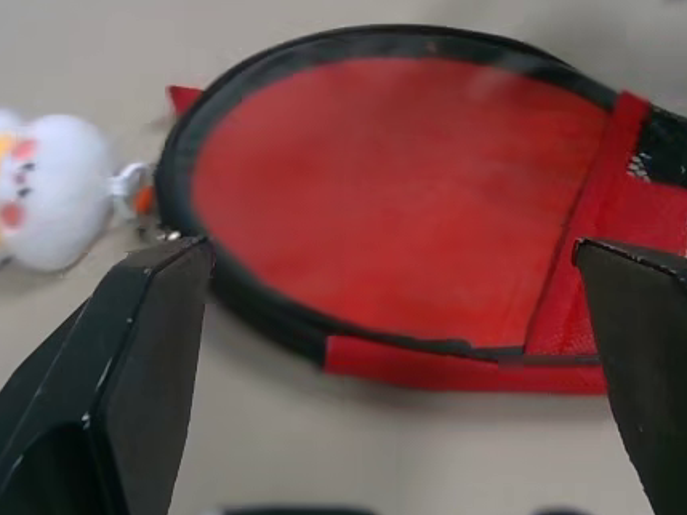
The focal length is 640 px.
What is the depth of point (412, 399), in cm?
18.1
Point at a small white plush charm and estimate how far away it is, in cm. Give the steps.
Pixel: (8, 186)
Endpoints: (29, 122), (29, 266)
Size in pixels = 266 - 122 = 144 px
True size ≈ 5.0 cm
Depth = focal length × true size / size in pixels = 640 × 5.0 / 144 = 22.2 cm
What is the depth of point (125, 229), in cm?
23.1
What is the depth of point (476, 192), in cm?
22.3
